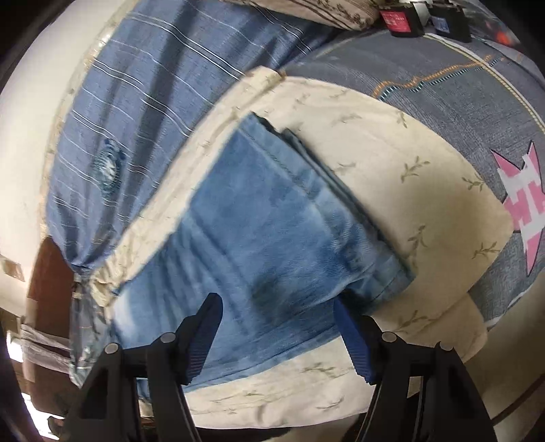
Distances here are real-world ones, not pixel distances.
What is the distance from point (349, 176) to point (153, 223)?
408mm

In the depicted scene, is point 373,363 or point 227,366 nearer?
point 373,363

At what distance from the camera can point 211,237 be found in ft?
0.639

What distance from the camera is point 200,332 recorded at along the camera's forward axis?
0.282 feet

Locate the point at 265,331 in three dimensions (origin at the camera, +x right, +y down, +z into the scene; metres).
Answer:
(-0.007, 0.070, 0.147)

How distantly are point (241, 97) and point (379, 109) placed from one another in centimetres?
22.0

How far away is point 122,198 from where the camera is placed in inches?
17.58

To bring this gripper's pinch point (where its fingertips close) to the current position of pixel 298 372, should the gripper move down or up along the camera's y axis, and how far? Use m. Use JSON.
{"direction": "down", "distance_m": 0.065}

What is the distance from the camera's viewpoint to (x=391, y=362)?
0.057 m

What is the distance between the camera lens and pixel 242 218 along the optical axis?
0.576 feet

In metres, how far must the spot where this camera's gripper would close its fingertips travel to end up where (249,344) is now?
0.059

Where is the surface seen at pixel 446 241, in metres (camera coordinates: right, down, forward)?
(0.107, 0.002, 0.099)

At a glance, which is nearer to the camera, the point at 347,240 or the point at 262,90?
the point at 347,240

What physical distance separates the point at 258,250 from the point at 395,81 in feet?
0.687

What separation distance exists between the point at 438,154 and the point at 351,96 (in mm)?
103

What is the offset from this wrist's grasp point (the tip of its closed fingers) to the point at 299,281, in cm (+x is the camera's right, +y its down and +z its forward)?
(1.5, -0.8, 0.7)

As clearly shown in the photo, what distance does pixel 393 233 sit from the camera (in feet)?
0.395

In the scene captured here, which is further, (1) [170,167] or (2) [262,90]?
(1) [170,167]

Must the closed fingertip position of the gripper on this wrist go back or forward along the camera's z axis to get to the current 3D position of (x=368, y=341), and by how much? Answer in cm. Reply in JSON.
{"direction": "back", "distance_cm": 5.7}

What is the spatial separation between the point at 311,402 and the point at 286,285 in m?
0.101

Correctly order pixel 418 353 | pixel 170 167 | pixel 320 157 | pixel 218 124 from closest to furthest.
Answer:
pixel 418 353, pixel 320 157, pixel 218 124, pixel 170 167

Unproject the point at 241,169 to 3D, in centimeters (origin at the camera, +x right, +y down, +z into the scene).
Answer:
(-2.9, -6.0, 17.4)

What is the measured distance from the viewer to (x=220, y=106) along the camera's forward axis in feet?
1.010

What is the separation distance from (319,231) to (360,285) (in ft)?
0.138

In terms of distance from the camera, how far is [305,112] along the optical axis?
0.626 ft

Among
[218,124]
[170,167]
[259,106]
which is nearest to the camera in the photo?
[259,106]

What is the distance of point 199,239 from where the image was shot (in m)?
0.204
